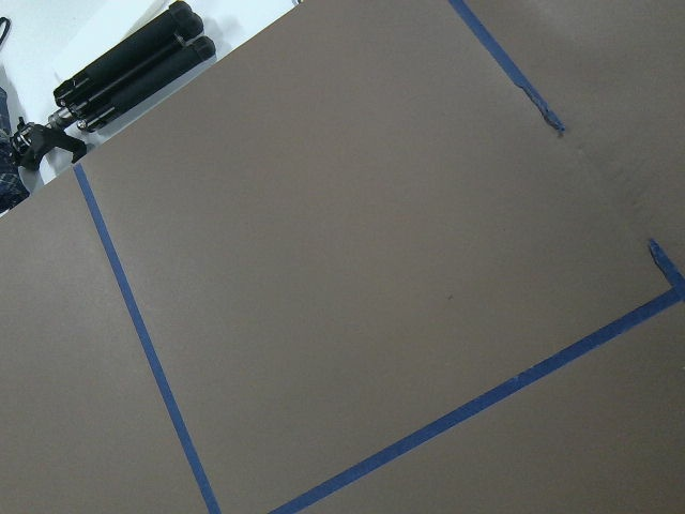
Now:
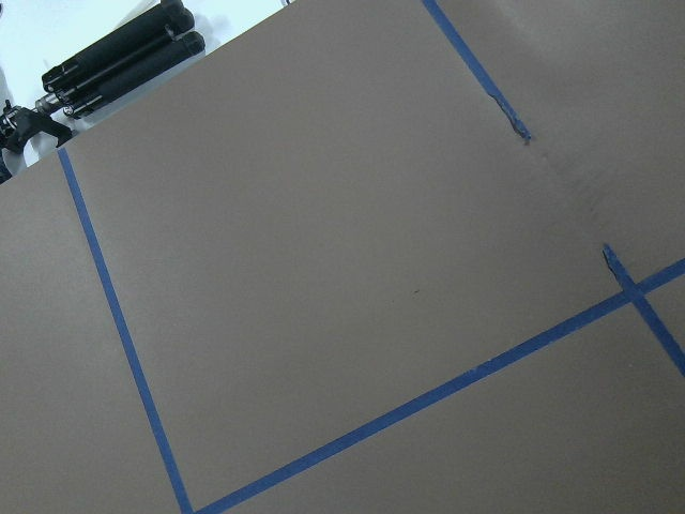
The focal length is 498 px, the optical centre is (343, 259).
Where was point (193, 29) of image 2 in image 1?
[202, 34]
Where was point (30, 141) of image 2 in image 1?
[45, 158]
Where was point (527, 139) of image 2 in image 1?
[560, 131]
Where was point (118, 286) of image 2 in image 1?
[141, 303]
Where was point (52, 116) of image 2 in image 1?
[66, 130]
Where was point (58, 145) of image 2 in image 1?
[73, 160]
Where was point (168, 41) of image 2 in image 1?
[178, 47]
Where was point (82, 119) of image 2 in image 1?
[96, 132]
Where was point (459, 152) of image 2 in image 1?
[489, 148]
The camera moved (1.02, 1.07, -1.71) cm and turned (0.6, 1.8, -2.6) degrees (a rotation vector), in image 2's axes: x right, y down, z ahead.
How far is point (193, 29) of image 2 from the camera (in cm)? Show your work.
Match in image 1: (202, 34)
Lens distortion: small
Corrected for the turn = (202, 34) rotated by (-0.6, -1.8, 2.6) degrees = (196, 32)
Disparity in x = 196 - 193 = 3 px, too small to triangulate
Depth ≈ 62.6 cm
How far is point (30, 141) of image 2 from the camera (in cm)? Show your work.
Match in image 1: (45, 158)
Lens distortion: small
Corrected for the turn = (45, 158) rotated by (-0.6, -1.8, 2.6) degrees = (29, 148)
Disparity in y = 148 - 141 = 7 px, too small to triangulate
Depth ≈ 64.2 cm
